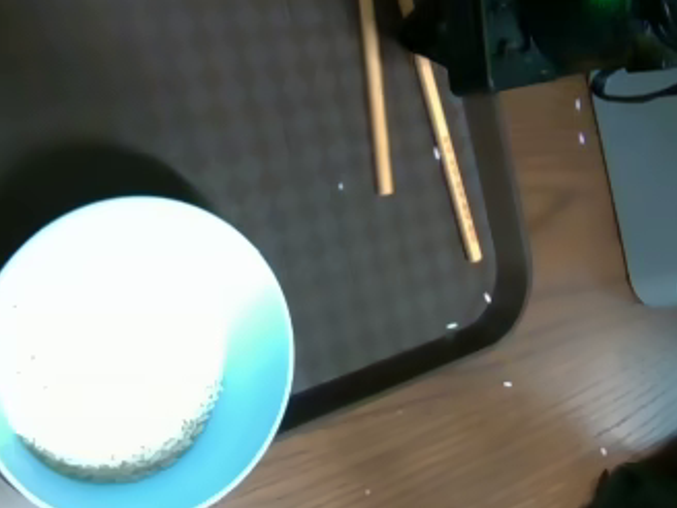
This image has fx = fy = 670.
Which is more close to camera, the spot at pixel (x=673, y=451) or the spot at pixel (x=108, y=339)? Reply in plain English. The spot at pixel (x=108, y=339) is in front.
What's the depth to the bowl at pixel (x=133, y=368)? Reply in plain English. Roughly 26.9 cm.
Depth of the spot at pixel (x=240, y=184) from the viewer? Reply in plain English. Estimated at 31.3 cm.
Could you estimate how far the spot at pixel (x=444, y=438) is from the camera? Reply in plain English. Around 37.8 cm.
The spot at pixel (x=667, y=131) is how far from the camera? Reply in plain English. That's 43.3 cm.
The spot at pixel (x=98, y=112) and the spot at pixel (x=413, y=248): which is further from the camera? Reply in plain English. The spot at pixel (x=413, y=248) sits farther back.
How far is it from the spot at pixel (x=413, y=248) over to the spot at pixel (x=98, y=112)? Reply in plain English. Best guess: 17.8 cm.
